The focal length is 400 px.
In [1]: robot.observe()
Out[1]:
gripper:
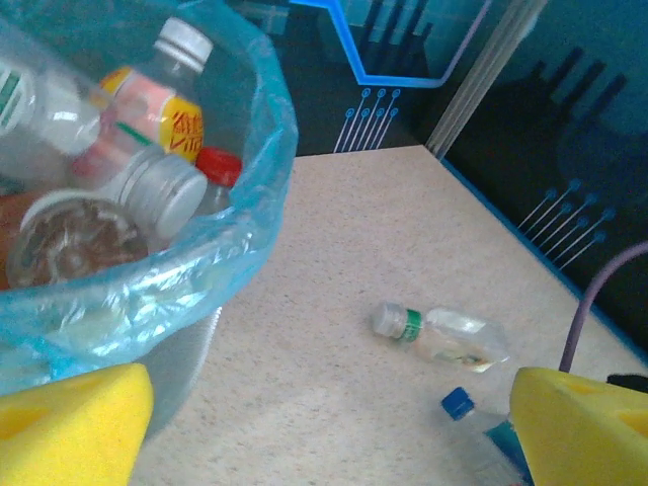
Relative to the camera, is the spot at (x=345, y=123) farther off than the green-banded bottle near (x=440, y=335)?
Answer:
yes
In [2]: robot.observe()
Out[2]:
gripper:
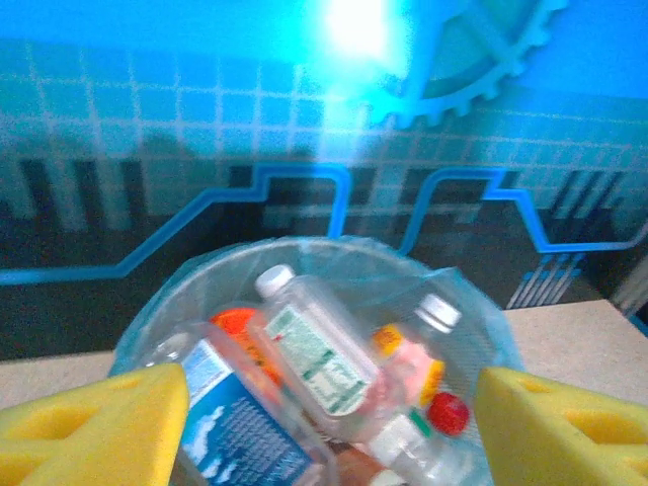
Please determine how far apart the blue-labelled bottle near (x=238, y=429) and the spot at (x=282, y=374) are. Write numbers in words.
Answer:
seven centimetres
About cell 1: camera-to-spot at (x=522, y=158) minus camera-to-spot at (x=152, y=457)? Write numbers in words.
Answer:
forty-three centimetres
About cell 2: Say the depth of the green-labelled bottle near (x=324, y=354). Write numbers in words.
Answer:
twenty-five centimetres
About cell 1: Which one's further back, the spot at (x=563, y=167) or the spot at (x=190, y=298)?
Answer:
the spot at (x=563, y=167)
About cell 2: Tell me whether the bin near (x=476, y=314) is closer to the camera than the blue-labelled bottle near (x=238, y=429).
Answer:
no
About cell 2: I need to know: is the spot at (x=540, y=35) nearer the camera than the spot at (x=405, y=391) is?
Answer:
no
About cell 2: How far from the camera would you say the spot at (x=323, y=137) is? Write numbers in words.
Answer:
forty-three centimetres
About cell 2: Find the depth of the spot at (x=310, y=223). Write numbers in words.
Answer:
fifty centimetres
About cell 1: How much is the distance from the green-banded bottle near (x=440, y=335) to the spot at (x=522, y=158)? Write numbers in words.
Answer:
forty-seven centimetres
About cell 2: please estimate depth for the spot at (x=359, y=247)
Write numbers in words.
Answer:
thirty-five centimetres
